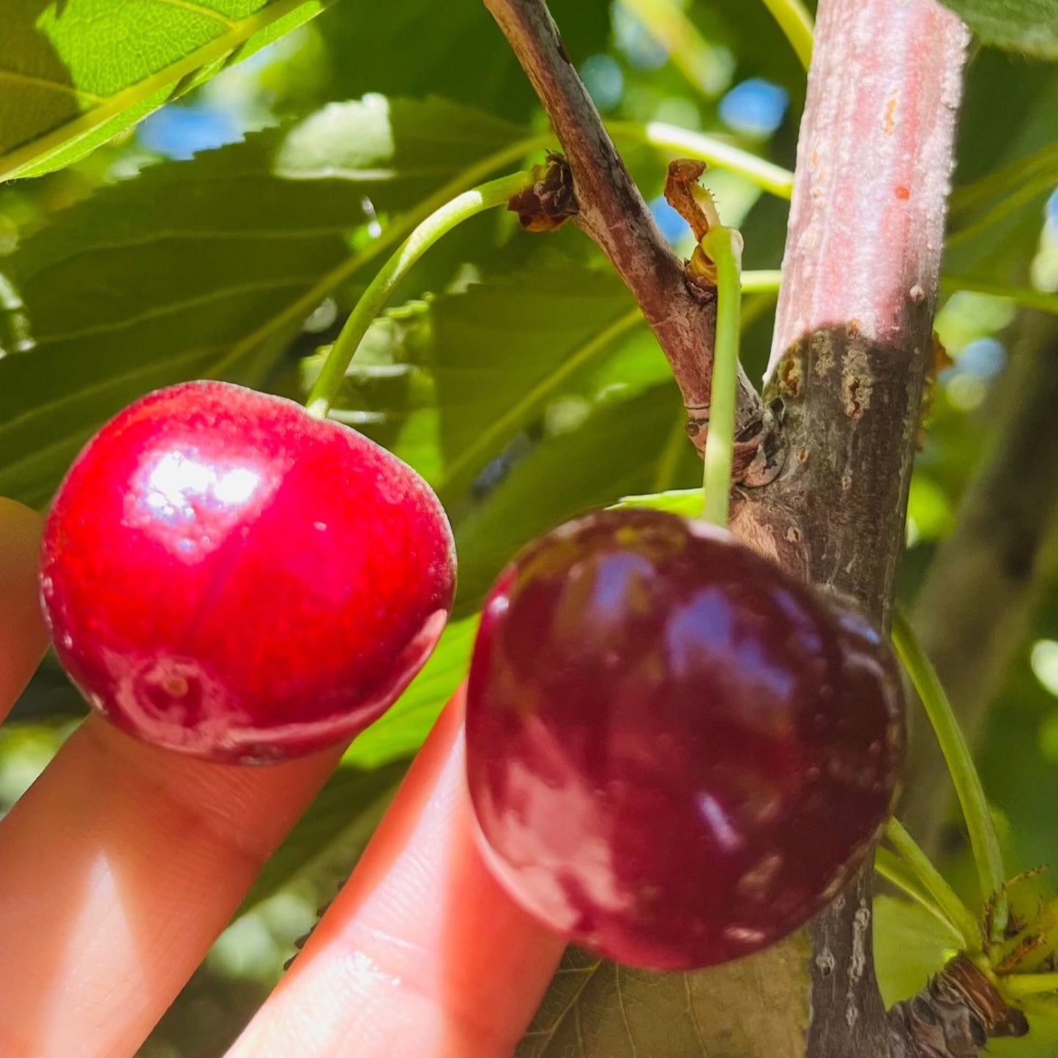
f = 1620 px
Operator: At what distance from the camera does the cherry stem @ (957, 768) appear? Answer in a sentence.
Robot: The cherry stem @ (957, 768) has a depth from the camera of 111 millimetres.
